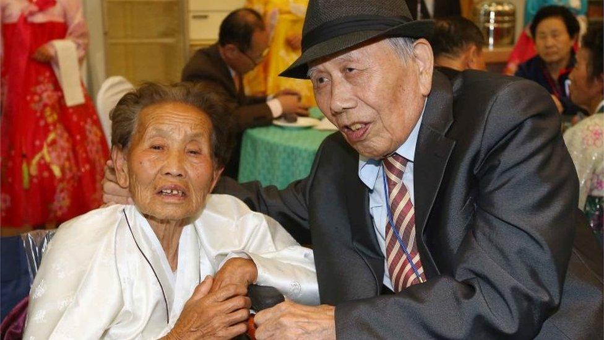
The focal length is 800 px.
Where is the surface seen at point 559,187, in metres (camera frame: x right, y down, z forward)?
(0.52, 0.04, 1.62)

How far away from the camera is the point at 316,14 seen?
178cm

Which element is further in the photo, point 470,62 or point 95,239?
point 470,62

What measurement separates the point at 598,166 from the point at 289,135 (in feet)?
5.10

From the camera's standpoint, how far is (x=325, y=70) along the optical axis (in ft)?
5.80

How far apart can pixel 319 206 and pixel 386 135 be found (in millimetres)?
376

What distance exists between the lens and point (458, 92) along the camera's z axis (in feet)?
6.01

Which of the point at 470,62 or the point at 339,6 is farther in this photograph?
the point at 470,62

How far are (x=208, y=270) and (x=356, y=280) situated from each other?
15.1 inches

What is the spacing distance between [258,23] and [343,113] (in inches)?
120

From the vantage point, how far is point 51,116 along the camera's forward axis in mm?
4559

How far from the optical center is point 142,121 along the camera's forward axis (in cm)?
194

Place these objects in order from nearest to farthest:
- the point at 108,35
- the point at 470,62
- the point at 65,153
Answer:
the point at 470,62 → the point at 65,153 → the point at 108,35

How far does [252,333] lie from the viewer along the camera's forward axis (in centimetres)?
178

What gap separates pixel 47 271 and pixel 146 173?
31 cm

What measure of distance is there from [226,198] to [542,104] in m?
0.89

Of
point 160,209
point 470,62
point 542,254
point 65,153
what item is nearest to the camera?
point 542,254

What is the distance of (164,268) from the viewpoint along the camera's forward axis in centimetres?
192

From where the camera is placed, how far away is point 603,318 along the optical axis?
1.72m

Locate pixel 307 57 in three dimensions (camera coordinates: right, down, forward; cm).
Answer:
(1, -24, 172)

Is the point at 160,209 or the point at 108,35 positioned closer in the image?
the point at 160,209

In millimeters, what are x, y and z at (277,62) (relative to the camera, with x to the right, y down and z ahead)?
(-157, -693, 5137)

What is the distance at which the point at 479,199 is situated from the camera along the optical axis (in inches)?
66.1
